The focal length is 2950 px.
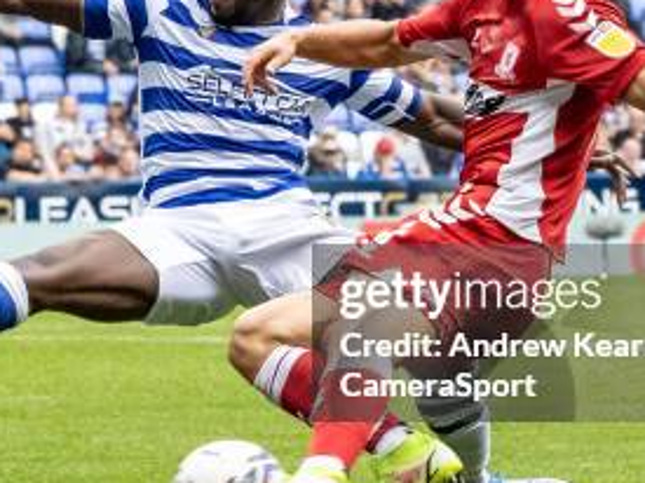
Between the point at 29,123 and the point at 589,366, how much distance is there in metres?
17.3

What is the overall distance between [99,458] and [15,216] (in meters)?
14.3

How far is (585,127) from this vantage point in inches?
354

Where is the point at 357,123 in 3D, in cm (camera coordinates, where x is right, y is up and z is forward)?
(35, 119, 2973)

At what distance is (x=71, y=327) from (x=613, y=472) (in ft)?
35.7

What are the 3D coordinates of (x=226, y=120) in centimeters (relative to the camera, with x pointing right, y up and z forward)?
(-32, 40, 985)

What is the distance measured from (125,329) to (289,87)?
37.4ft

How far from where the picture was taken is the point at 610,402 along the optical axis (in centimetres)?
1336

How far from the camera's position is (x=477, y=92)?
905 cm

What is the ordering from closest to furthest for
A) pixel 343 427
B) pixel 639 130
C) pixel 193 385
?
pixel 343 427 → pixel 193 385 → pixel 639 130

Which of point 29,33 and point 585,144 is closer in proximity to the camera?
point 585,144

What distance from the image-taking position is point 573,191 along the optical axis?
29.9ft

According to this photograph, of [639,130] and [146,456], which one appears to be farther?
[639,130]

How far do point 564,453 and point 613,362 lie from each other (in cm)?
127

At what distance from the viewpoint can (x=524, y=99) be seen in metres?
8.95

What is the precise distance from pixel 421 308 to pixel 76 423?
4835 millimetres

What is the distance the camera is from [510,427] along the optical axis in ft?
43.0

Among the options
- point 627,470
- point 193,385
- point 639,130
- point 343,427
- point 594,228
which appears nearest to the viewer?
point 343,427

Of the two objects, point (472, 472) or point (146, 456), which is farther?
point (146, 456)

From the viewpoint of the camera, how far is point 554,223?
9037 millimetres

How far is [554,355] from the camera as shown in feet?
32.0

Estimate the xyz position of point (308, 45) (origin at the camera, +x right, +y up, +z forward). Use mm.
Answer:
(-43, 597, 8974)

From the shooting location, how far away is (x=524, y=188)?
8.98 m
